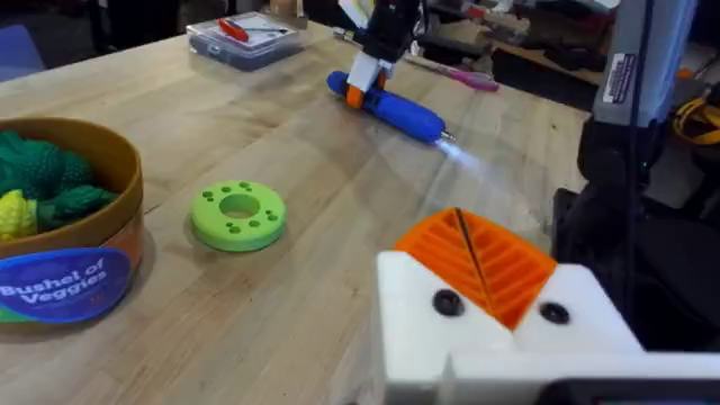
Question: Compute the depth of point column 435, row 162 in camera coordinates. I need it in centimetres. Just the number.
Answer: 57.8

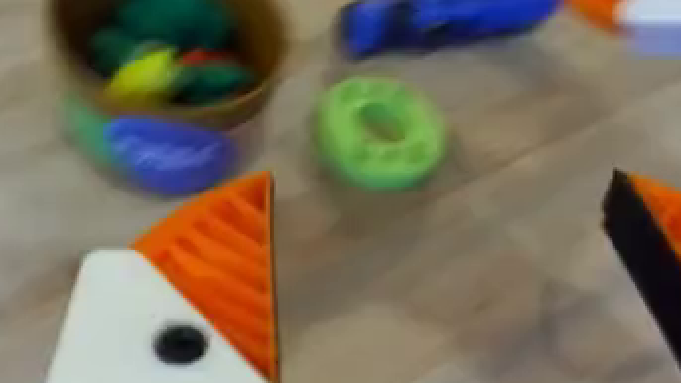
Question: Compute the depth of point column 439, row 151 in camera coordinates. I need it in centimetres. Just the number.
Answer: 52.9

